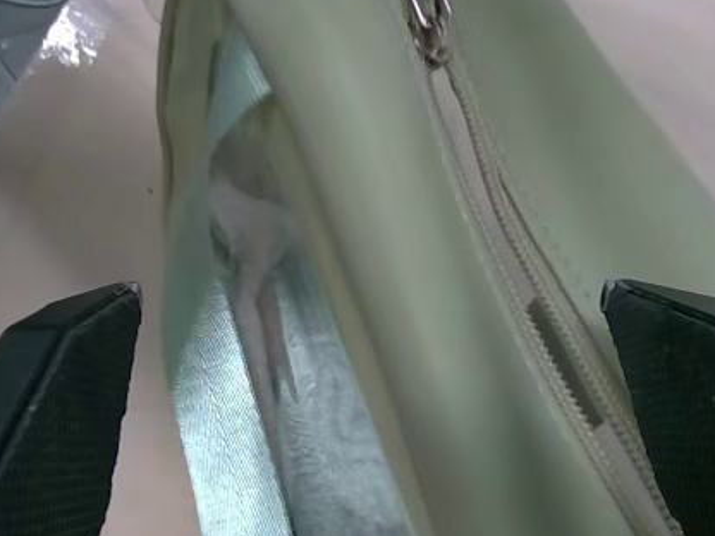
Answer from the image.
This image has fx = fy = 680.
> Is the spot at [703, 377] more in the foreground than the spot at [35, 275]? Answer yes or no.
Yes
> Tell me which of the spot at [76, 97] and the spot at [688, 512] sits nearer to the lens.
spot at [688, 512]
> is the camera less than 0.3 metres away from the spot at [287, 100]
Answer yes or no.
Yes
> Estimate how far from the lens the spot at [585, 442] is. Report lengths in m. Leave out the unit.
0.100
